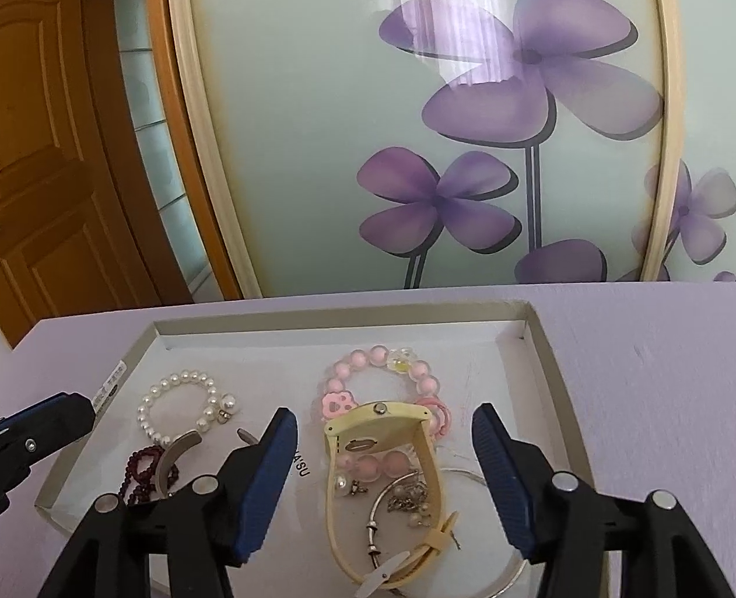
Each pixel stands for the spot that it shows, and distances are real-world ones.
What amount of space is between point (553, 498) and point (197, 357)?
0.257m

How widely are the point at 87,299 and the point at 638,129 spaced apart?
5.847ft

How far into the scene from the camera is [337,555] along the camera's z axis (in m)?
0.114

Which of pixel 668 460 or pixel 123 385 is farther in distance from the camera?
pixel 123 385

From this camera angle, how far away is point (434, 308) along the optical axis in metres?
0.233

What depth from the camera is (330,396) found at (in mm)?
198

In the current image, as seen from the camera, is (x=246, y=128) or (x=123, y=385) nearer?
(x=123, y=385)

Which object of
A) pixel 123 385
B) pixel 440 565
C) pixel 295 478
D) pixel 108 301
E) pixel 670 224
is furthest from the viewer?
pixel 108 301

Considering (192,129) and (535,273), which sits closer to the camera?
(192,129)

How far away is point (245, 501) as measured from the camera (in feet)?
0.229

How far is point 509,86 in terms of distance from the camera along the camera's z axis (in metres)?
0.452

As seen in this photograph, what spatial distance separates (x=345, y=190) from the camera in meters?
0.592

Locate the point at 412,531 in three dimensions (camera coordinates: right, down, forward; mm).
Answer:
(18, 101, 132)

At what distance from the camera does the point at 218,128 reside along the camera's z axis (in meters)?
0.547

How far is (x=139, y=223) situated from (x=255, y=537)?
1818 millimetres

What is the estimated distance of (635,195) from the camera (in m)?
0.498

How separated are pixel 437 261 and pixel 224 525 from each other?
61.3cm

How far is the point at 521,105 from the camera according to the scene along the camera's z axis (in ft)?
1.529

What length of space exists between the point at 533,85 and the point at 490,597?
0.603 m

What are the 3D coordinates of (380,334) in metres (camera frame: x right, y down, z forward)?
(0.008, 0.023, 0.239)

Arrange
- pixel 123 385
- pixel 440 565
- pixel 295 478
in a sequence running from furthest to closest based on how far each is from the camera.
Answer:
pixel 123 385
pixel 295 478
pixel 440 565

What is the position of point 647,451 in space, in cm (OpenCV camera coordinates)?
(14.7, 7.8, 13.4)

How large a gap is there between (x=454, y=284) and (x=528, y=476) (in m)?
0.610
